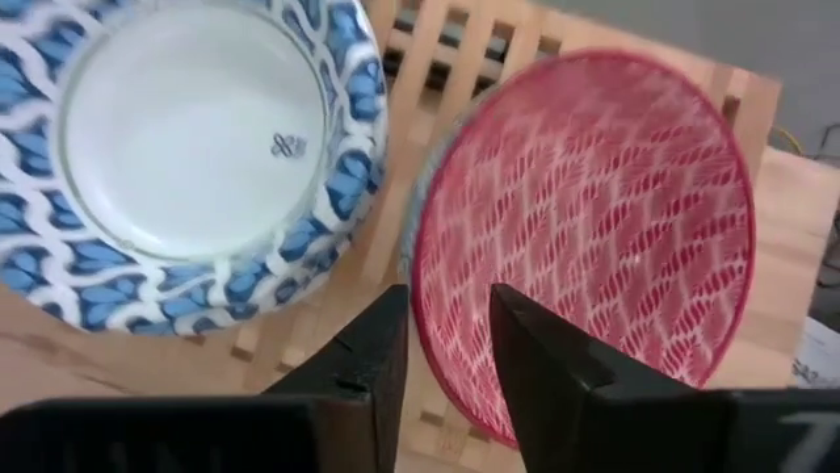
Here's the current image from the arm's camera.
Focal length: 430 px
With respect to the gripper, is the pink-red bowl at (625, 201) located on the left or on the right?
right

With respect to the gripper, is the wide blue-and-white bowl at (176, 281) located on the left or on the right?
left

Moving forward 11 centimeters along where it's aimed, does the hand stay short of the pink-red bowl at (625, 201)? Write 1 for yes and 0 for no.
0

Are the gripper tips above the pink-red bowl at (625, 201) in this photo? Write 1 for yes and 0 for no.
0

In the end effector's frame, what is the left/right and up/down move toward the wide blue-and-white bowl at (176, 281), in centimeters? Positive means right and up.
[-12.4, -3.4]

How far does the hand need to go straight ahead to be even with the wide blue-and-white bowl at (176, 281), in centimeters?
8.3

